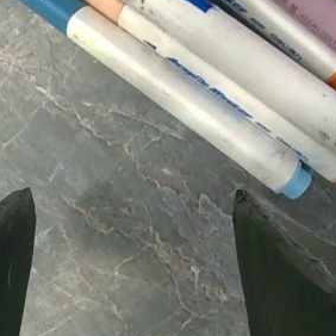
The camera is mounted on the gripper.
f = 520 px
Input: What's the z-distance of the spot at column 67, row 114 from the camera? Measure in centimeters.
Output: 17.7 cm.
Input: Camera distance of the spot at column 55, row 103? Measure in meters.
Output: 0.177 m.
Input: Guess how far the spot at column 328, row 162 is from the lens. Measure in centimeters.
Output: 16.0 cm.
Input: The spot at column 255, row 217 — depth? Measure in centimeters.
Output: 12.3 cm.
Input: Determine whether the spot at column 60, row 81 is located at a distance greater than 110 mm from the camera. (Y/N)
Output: Y.
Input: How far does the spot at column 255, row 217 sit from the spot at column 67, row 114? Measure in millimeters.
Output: 83 mm.
